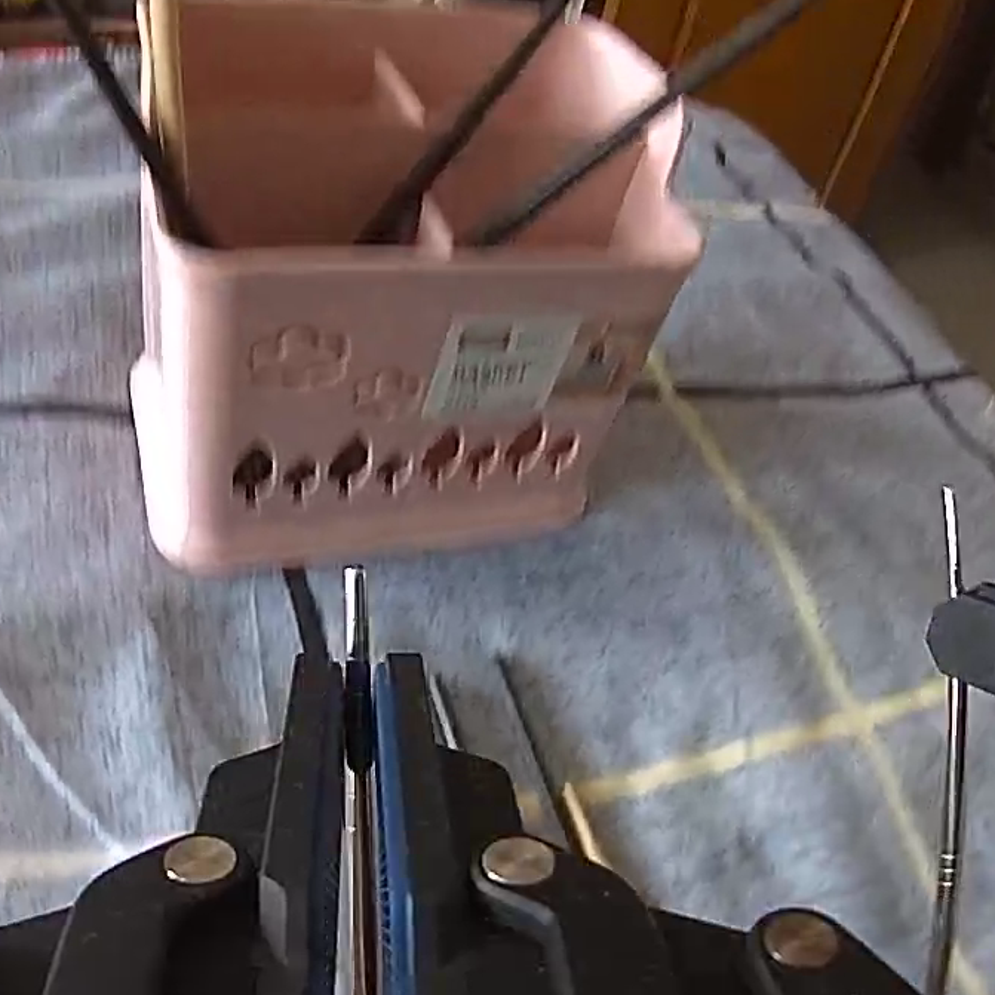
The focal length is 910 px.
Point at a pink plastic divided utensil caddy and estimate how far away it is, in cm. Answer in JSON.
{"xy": [329, 401], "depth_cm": 23.8}
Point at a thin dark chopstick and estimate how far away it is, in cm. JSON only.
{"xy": [181, 212], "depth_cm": 21.0}
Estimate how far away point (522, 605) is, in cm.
27.6
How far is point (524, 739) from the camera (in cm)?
24.4
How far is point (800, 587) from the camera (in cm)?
29.5
